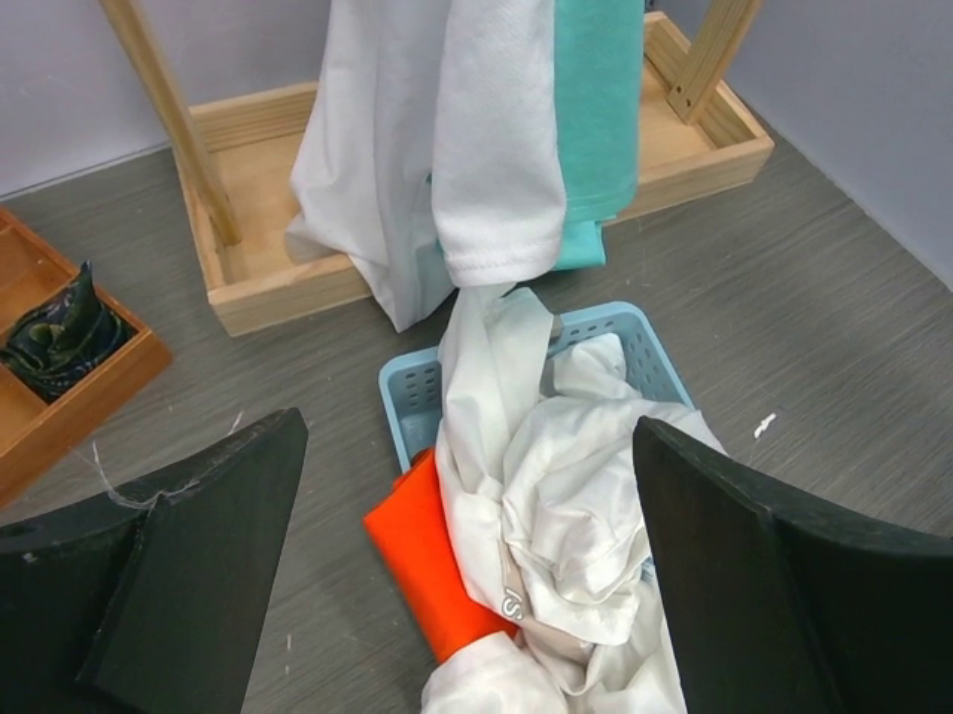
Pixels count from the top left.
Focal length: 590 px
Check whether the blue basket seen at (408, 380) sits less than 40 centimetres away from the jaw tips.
Yep

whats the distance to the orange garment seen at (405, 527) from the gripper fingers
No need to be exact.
21 centimetres

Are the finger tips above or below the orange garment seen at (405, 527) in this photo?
Above

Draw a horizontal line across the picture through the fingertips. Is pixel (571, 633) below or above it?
Below

